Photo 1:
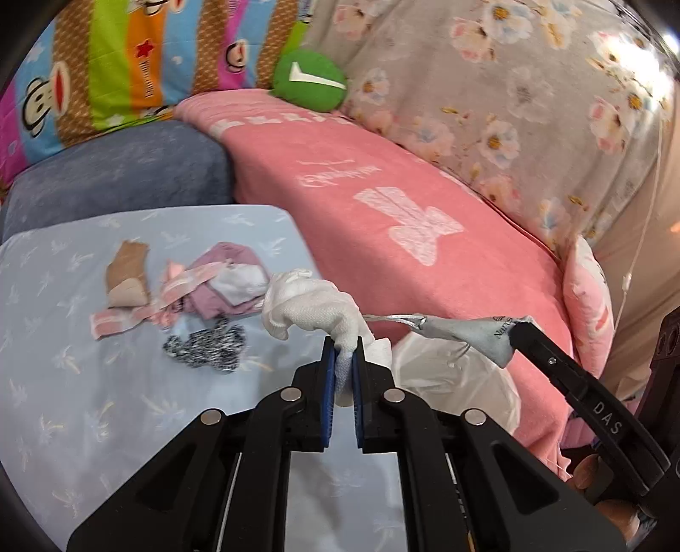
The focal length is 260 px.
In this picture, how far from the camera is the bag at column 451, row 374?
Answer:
17.8 in
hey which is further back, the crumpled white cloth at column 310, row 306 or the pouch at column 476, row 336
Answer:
The pouch
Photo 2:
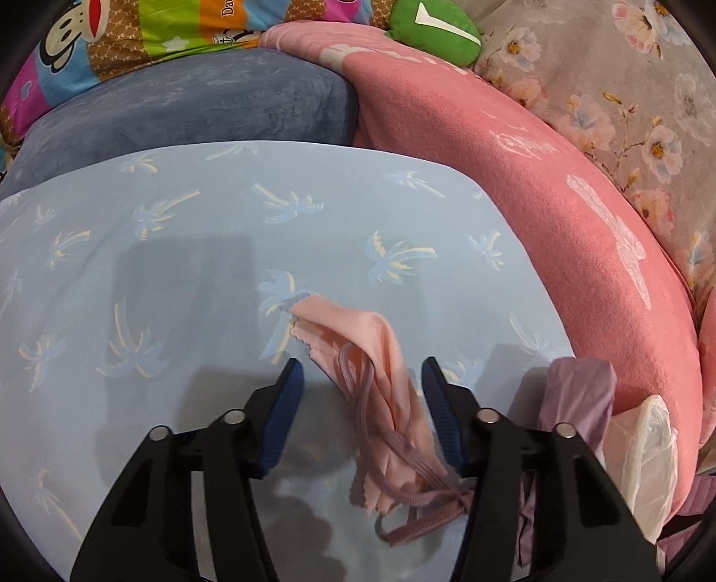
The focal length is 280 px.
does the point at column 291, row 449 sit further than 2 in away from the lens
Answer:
Yep
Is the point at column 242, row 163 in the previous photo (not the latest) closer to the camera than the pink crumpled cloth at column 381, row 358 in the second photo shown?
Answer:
Nope
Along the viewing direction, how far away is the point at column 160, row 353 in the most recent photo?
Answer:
4.1 in
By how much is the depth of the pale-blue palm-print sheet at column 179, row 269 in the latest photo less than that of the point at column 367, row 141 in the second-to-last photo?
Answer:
28.9 in
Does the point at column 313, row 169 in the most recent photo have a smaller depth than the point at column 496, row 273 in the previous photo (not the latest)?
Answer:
Yep
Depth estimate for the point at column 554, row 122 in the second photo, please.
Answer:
24.5 in
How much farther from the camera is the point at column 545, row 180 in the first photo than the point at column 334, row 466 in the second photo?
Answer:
22.8 in
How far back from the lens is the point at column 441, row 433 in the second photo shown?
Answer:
3.3 in
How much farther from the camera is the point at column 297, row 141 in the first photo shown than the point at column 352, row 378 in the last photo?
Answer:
20.8 in
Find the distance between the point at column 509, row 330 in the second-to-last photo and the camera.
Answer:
5.8 in
